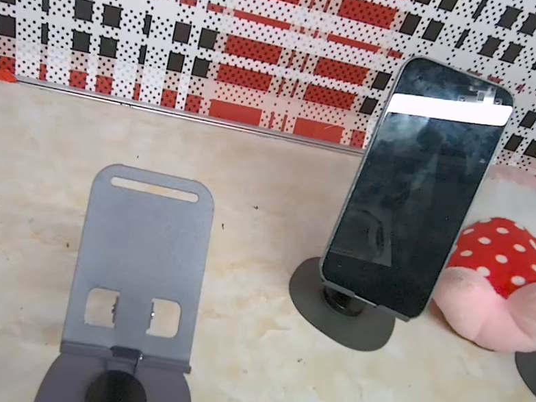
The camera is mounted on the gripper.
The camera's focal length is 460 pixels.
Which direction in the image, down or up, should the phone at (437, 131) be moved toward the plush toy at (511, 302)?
down
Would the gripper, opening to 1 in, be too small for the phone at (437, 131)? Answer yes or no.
yes
